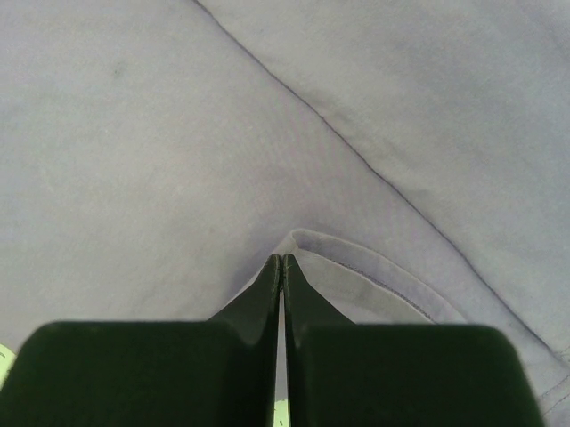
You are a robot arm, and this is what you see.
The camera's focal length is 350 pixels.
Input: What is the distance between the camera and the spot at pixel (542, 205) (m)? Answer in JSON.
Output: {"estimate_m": 0.178}
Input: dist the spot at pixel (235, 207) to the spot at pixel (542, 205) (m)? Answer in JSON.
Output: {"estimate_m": 0.162}
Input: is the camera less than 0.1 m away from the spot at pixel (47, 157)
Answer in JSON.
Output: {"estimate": false}
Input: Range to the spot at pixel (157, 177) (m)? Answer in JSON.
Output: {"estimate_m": 0.202}
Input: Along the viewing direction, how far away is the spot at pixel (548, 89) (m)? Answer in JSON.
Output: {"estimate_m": 0.171}
